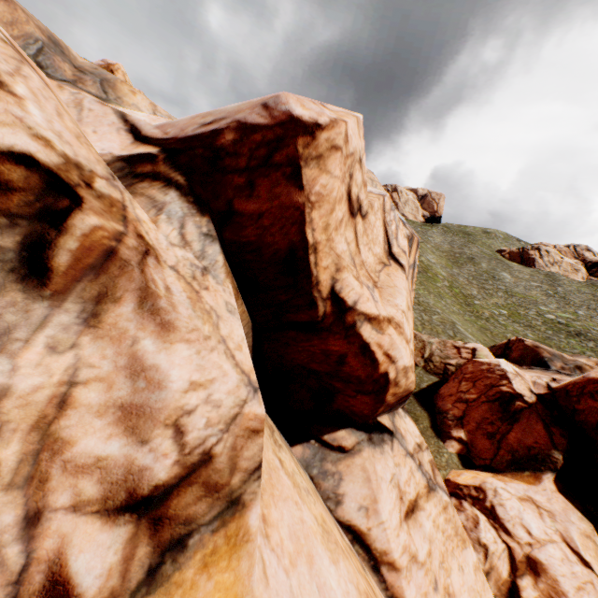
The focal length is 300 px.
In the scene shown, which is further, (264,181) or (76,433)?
(264,181)

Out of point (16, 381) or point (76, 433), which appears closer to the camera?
point (16, 381)

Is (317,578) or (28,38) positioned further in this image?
(28,38)

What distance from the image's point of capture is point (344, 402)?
334 inches

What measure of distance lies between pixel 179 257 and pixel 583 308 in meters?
59.3

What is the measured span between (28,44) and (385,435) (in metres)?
18.9

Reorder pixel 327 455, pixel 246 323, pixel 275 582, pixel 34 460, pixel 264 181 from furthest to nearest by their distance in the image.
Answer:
1. pixel 327 455
2. pixel 246 323
3. pixel 264 181
4. pixel 275 582
5. pixel 34 460

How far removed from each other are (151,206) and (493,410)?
19.5m

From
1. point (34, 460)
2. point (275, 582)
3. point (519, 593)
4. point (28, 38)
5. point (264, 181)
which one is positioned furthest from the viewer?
point (28, 38)

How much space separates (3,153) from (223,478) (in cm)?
470

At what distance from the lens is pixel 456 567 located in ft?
28.0

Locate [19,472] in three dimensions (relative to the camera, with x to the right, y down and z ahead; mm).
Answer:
(-2901, 1797, 3100)

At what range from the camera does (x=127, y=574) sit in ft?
11.2

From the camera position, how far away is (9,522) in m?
3.00

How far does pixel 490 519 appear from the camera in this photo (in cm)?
1159

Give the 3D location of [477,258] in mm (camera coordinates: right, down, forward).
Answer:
(38898, -8836, 65000)

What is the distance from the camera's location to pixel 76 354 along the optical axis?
141 inches

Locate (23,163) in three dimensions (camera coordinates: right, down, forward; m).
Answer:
(-2.94, -1.44, 3.19)

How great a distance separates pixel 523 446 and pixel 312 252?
1593 centimetres

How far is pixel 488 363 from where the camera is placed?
763 inches

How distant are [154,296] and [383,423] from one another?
816cm

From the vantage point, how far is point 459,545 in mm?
9016

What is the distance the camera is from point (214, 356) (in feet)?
15.1
